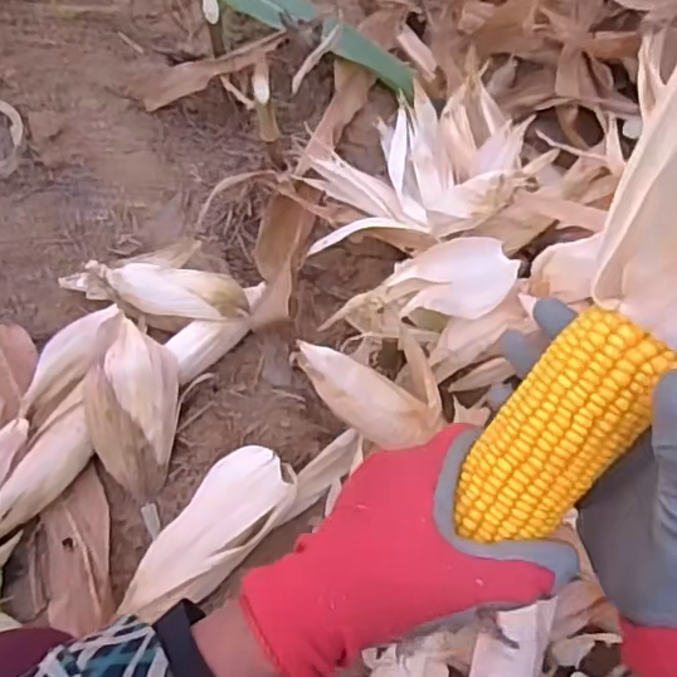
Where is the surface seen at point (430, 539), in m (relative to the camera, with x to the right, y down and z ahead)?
(0.038, 0.083, 0.301)

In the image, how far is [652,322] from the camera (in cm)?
28.3

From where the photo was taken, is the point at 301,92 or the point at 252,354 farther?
the point at 301,92

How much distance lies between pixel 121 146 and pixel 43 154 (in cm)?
10.8

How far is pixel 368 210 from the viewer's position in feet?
3.051

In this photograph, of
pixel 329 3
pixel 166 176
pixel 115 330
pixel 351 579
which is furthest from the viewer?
pixel 329 3

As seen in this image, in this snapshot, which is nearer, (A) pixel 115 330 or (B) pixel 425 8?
(A) pixel 115 330

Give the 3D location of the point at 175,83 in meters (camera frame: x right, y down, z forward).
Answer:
(-0.233, -0.365, 1.037)

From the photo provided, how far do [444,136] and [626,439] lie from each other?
2.311 feet

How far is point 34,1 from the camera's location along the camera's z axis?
1198 mm

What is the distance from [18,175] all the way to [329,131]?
17.40 inches

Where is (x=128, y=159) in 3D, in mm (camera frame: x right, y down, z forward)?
(-305, -261, 1054)

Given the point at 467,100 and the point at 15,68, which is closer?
the point at 467,100

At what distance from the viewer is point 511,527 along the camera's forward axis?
30.7cm

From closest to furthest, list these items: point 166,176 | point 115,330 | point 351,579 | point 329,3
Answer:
point 351,579 < point 115,330 < point 166,176 < point 329,3

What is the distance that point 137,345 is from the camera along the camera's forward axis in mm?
815

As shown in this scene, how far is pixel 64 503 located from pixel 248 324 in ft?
0.956

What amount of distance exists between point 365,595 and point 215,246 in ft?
2.448

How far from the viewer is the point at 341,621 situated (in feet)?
0.967

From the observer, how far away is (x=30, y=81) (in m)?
1.125

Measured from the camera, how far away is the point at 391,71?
1.096 m

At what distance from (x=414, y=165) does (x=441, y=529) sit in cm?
71.0

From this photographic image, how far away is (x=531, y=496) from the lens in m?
0.303
